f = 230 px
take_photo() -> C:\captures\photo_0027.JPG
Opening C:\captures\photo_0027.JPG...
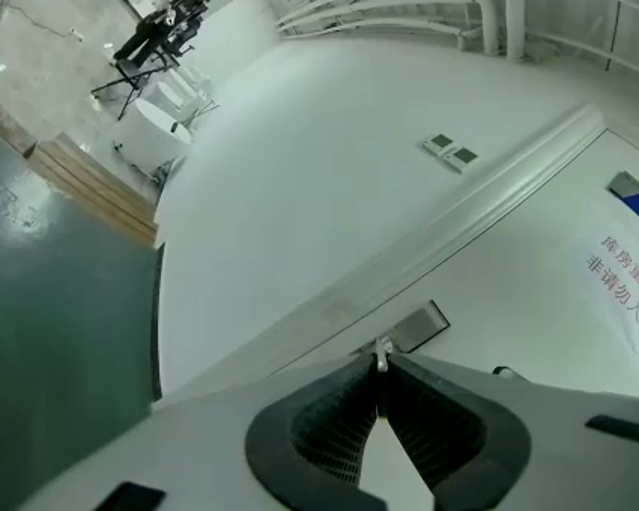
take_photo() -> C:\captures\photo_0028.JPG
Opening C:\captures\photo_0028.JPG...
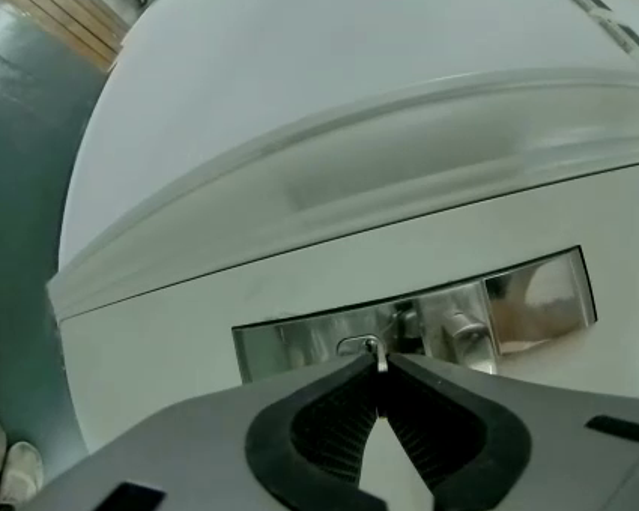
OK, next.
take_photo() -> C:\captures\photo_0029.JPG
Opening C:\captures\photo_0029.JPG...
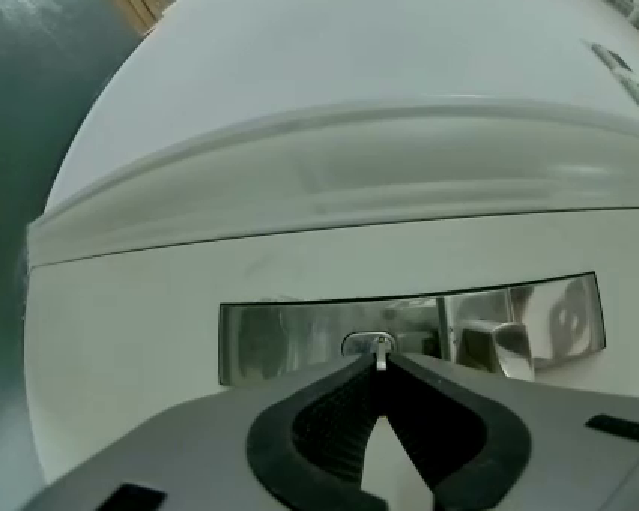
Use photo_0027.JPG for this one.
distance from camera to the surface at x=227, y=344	73.5 centimetres.
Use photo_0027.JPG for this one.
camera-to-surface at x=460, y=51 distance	86.1 centimetres.
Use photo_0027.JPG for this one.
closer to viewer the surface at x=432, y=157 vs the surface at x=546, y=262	The surface at x=546, y=262.
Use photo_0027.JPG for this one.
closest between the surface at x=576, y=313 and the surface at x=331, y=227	The surface at x=576, y=313.
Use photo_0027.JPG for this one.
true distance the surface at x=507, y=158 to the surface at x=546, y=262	33.3 centimetres.
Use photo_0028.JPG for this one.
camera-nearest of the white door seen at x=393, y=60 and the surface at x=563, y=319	The surface at x=563, y=319.
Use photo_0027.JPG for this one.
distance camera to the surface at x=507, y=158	47.3 centimetres.
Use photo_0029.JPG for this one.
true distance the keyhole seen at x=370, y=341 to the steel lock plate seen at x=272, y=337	7.5 centimetres.
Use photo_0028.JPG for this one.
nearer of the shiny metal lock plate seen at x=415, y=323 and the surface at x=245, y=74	The shiny metal lock plate seen at x=415, y=323.
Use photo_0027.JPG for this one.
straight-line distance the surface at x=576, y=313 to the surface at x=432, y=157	59.6 centimetres.
